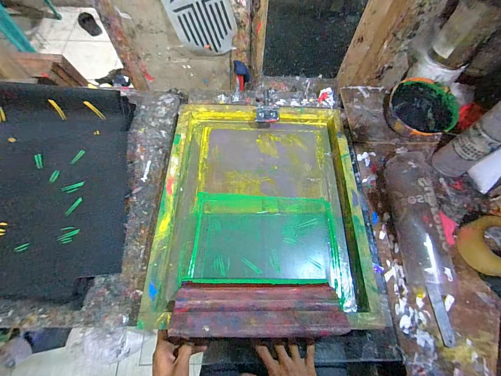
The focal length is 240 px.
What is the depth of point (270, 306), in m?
0.437
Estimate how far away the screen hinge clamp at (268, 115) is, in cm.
66.7
